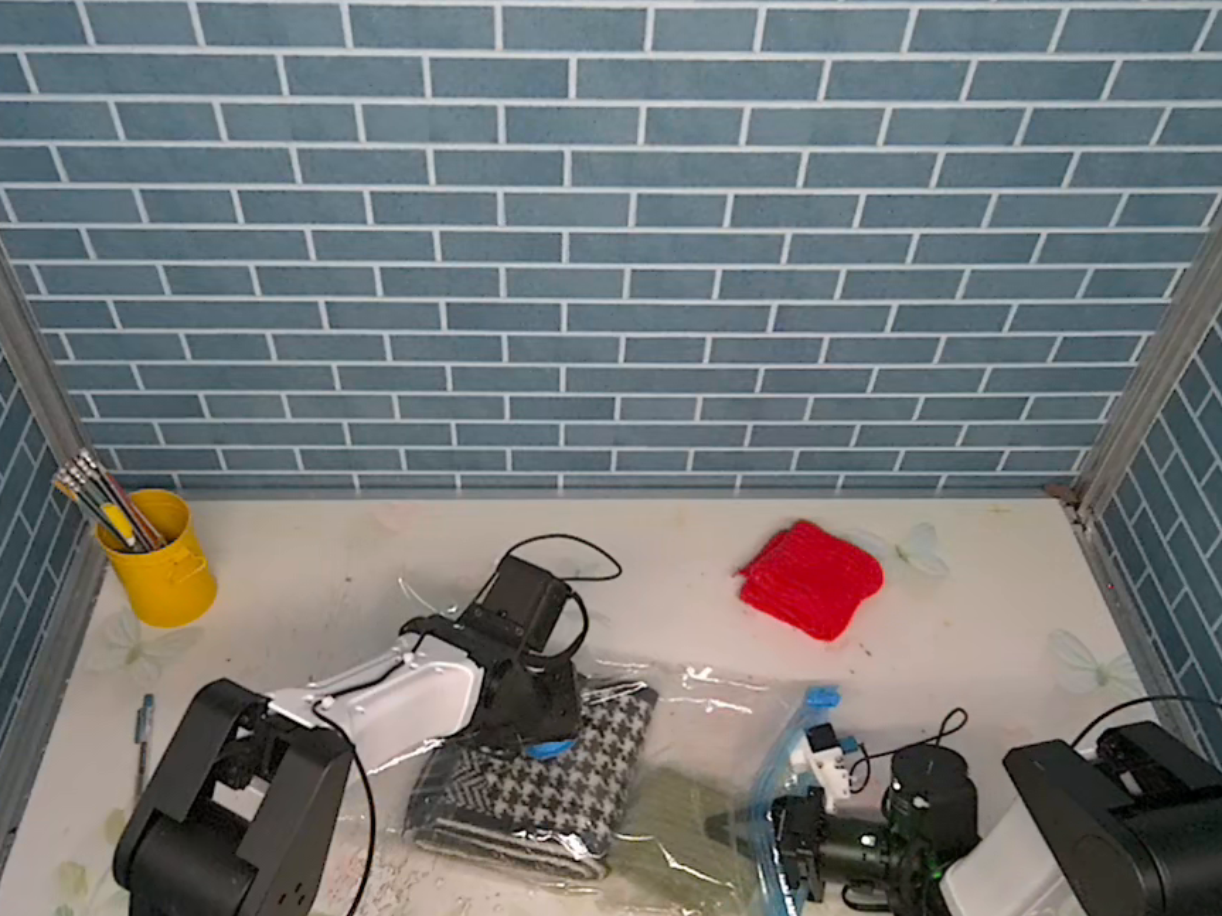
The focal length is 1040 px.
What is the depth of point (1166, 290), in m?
1.067
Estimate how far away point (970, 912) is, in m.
0.732
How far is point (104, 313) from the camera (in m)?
1.075
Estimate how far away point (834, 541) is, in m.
1.165
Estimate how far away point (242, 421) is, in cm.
118.2
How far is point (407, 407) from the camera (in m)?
1.171
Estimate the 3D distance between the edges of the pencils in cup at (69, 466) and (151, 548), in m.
0.109
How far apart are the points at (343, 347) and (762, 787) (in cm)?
62.1
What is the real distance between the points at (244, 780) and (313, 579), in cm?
58.8
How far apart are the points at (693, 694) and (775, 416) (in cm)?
35.5
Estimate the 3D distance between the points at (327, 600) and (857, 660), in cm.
56.8
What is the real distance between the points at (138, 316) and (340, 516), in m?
0.301
